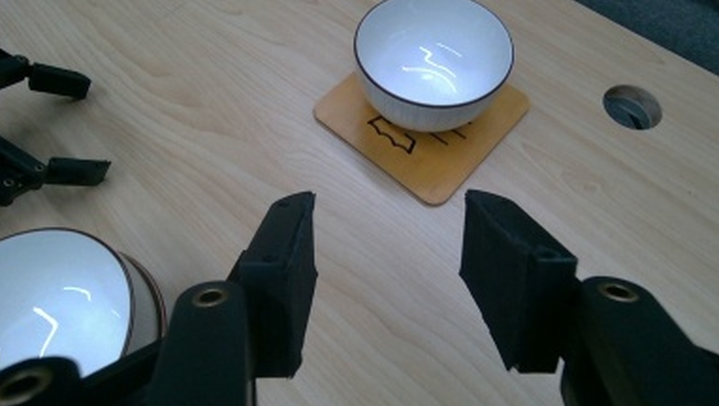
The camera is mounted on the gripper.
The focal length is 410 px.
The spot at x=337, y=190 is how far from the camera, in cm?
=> The spot at x=337, y=190 sits about 32.6 cm away.
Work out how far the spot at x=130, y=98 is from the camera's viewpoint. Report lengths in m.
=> Close to 0.364 m.
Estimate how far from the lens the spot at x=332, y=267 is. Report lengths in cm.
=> That's 30.1 cm.
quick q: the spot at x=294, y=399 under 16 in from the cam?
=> yes
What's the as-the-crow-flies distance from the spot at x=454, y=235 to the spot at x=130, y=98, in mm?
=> Best guess: 307 mm.
